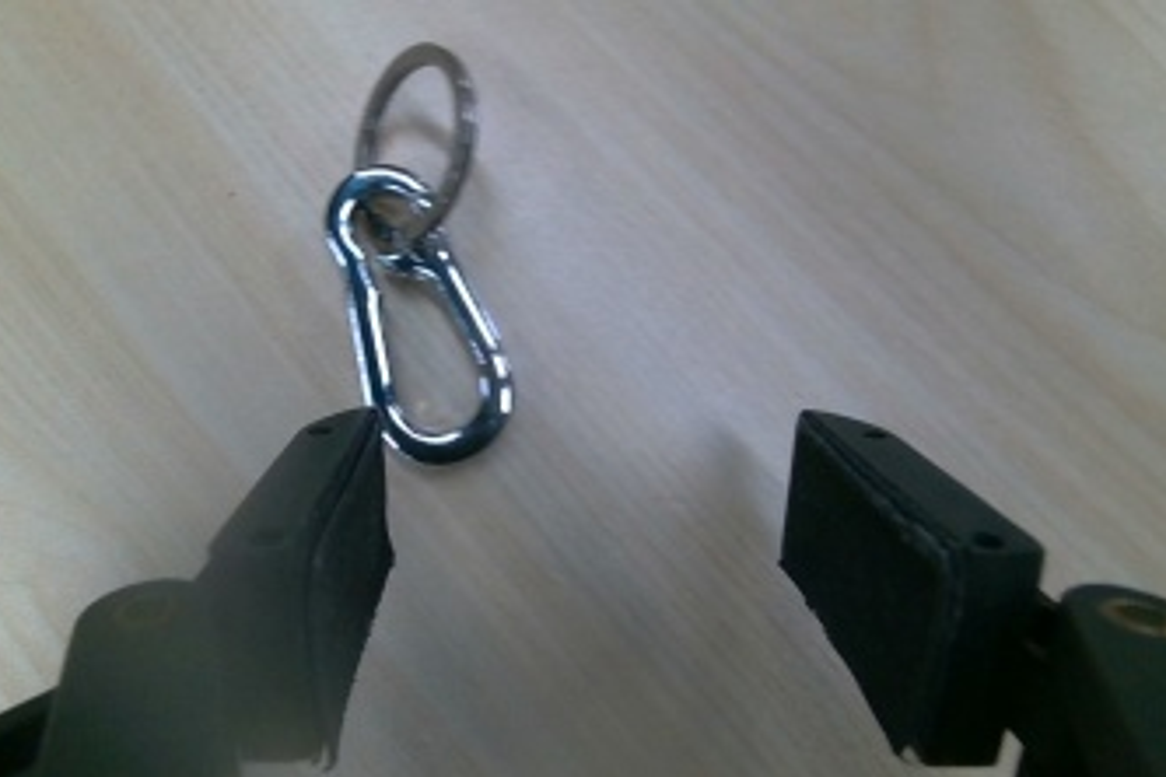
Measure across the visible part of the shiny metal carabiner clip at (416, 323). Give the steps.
Actual size ≈ 5.0 cm
Endpoints: (365, 168), (461, 457)
Apparent size = √((461 − 365)² + (457 − 168)²) = 305 px
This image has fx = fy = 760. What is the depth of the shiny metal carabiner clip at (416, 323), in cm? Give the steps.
Depth = focal length × actual size / apparent size = 760 × 5.0 / 305 = 12.5 cm
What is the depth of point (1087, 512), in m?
0.120
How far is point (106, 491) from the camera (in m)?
0.126
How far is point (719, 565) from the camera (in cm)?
12.2
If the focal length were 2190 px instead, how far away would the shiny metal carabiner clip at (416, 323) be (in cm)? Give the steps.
Depth = focal length × actual size / apparent size = 2190 × 5.0 / 305 = 35.9 cm
